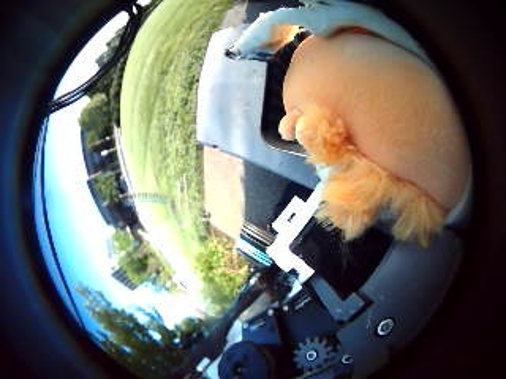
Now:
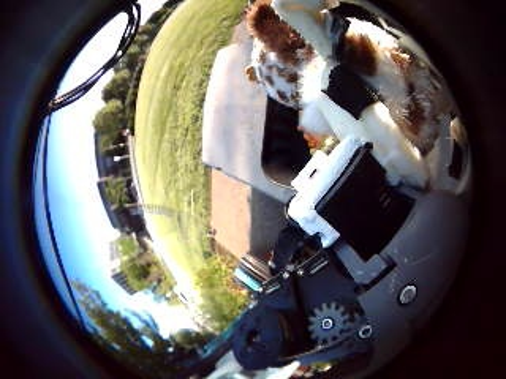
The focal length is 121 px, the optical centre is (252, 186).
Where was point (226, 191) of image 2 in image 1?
[219, 172]
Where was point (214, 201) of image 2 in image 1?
[207, 184]
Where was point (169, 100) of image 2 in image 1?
[157, 86]
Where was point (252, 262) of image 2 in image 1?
[254, 230]
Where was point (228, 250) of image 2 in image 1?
[224, 231]
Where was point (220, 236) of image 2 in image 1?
[215, 218]
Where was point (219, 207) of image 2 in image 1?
[212, 189]
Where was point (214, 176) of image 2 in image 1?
[206, 158]
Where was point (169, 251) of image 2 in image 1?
[166, 240]
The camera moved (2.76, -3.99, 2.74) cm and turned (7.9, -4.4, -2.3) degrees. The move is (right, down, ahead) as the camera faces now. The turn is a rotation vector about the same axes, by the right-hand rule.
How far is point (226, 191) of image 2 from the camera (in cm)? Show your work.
Same point in image 1: (219, 172)
Lens distortion: small
Corrected for the turn = (219, 172) rotated by (-7.9, 4.4, 2.3) degrees = (229, 188)
Disparity in x = 229 − 226 = 3 px, too small to triangulate
Depth by eye ≈ 144.9 cm
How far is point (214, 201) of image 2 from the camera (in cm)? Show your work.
Same point in image 1: (207, 184)
Lens distortion: small
Corrected for the turn = (207, 184) rotated by (-7.9, 4.4, 2.3) degrees = (217, 199)
Disparity in x = 217 − 214 = 3 px, too small to triangulate
Depth by eye ≈ 166.6 cm
